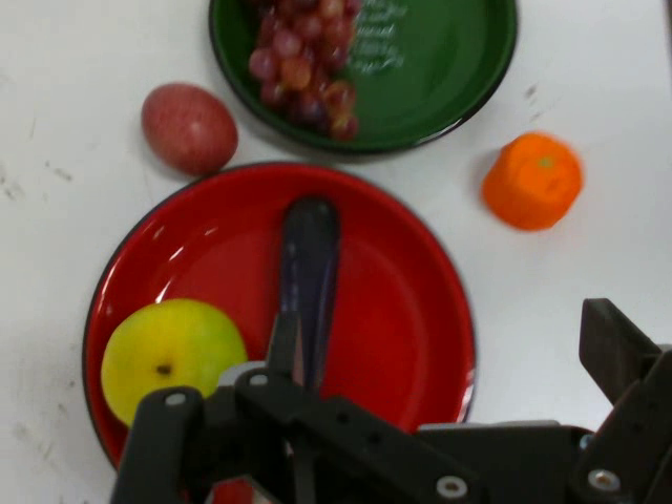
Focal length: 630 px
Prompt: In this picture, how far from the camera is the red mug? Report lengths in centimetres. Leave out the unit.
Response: Not in this picture

Prompt: Are the camera and the red plate at [420, 315] separated by more than 30 centimetres? Reply YES or NO.
Response: YES

Prompt: Depth estimate for the eggplant, please. Report lengths in centimetres. Leave out the unit.
Response: 39.5

Prompt: Can you tell how far the apple is from the camera? Report lengths in centimetres. Leave out the unit.
Response: 35.6

Prompt: How far is the surface at [417, 257] from where the picture was taken? Report lengths in centimetres. Leave out the unit.
Response: 41.2

